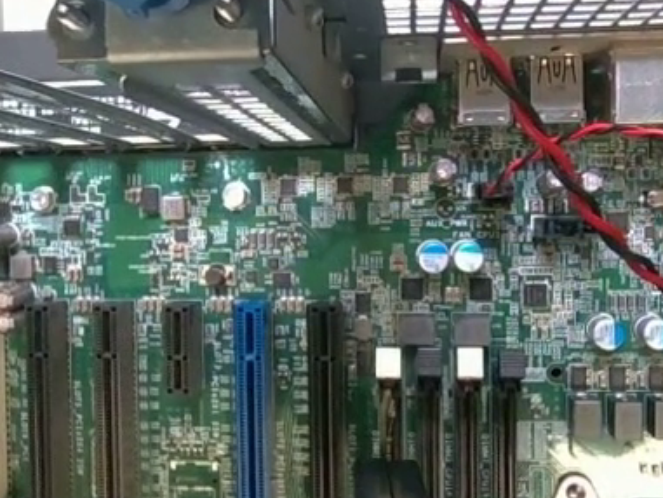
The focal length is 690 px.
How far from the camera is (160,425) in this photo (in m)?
0.203

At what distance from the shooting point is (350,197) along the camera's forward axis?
7.61 inches

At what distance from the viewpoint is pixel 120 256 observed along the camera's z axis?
201mm

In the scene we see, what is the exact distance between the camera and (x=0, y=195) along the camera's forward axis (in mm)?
204

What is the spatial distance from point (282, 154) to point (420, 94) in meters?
0.042

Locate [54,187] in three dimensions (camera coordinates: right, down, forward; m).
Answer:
(-0.082, -0.018, 0.203)

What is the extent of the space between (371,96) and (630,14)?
2.79 inches

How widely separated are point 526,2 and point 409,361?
10.1 cm

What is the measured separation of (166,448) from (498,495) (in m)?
0.096

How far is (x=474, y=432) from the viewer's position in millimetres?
189

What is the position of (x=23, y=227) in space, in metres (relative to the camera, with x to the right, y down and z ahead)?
(-0.092, -0.007, 0.204)

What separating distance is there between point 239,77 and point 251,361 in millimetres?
110

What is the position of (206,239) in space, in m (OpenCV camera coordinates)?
(-0.036, -0.003, 0.198)

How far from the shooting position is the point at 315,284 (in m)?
0.195

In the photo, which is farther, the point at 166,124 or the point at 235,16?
the point at 166,124

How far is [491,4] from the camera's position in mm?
130

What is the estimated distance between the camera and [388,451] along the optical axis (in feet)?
0.631

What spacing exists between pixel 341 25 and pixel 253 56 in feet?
0.204

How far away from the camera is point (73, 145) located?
7.54 inches

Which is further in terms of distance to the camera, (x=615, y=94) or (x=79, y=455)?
(x=79, y=455)

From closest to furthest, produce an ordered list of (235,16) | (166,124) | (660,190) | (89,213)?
(235,16), (166,124), (660,190), (89,213)

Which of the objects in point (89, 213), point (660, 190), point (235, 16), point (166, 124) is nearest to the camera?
point (235, 16)
